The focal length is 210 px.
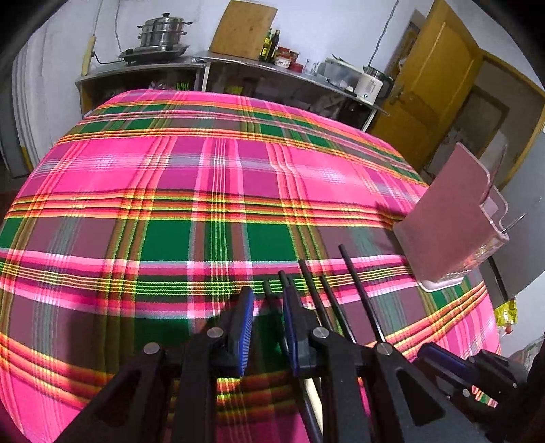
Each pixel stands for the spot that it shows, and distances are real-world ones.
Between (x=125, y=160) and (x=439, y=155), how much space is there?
3.92 meters

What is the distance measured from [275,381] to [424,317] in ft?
0.54

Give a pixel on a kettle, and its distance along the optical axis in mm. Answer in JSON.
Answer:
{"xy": [371, 83], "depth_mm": 862}

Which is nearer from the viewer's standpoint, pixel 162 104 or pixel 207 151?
pixel 207 151

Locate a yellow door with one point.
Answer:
(439, 78)

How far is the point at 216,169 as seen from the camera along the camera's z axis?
0.20m

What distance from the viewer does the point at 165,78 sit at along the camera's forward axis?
29.42 inches

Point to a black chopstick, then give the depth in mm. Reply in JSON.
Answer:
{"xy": [272, 300], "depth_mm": 135}

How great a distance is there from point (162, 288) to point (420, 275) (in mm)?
246

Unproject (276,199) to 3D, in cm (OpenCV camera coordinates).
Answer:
(0.5, -3.7, 19.4)

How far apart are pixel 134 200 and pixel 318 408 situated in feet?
0.67

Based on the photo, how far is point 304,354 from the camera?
69mm

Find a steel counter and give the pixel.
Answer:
(163, 66)

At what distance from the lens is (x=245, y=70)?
1.00 metres

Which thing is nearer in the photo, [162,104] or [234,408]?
[234,408]

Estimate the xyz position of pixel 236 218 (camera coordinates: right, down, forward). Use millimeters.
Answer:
(-27, -16, 167)

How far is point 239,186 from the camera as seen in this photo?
19.1cm

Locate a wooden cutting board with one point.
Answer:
(244, 29)

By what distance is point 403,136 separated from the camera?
1.26 meters

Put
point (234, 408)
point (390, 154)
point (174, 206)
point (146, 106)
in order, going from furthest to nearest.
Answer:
point (390, 154), point (146, 106), point (174, 206), point (234, 408)

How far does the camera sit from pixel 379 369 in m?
0.06

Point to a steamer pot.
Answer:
[163,32]

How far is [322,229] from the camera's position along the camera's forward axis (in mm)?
188
